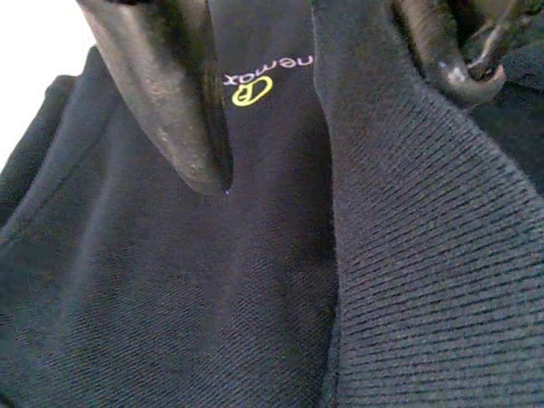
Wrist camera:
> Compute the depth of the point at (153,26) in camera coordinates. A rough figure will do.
0.08 m
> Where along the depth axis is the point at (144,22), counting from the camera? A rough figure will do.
0.08 m
